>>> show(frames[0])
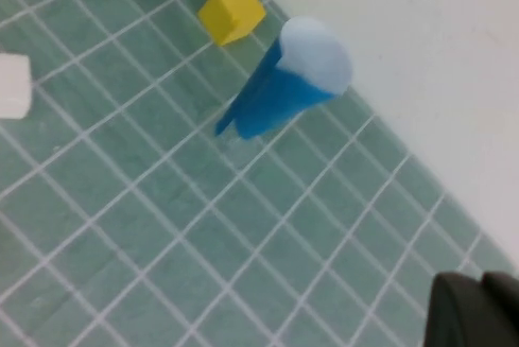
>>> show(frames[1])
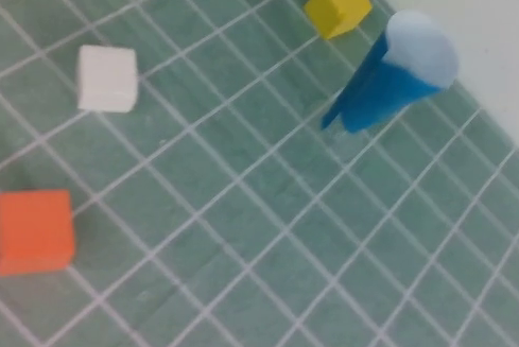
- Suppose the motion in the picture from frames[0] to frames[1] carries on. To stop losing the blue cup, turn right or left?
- Right
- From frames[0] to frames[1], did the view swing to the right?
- No
